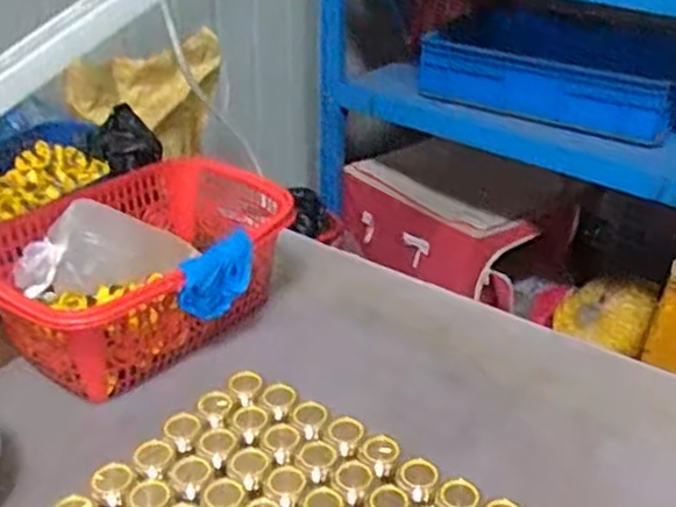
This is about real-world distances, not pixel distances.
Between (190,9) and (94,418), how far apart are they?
35.77 inches

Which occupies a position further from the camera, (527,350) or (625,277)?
(625,277)

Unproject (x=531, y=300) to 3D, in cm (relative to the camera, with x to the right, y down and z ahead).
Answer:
(45.3, 11.1, 175.4)

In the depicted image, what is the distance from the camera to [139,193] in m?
0.817

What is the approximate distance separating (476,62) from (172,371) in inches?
40.40

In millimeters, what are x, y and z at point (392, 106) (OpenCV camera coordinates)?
(117, -313, 1604)

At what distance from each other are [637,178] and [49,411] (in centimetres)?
127.1

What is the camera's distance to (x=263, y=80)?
1573 millimetres

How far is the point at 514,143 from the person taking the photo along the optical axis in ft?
5.245

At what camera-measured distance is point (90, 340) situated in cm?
63.8

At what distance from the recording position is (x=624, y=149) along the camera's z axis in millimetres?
1535

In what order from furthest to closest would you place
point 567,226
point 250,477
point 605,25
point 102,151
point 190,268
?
point 567,226 → point 605,25 → point 102,151 → point 190,268 → point 250,477

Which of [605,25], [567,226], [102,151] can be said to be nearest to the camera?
[102,151]

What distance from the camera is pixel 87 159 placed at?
0.895 m

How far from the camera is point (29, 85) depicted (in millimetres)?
616

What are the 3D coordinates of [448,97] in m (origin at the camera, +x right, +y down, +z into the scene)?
(0.228, -0.322, 1.545)

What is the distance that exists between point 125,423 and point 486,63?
1088 mm

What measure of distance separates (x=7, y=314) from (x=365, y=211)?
107.6 centimetres

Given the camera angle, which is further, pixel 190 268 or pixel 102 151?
pixel 102 151

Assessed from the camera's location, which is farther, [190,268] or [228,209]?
[228,209]

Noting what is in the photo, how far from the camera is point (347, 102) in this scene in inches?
62.59

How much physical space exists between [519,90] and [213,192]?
851mm

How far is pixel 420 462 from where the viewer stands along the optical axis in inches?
20.97
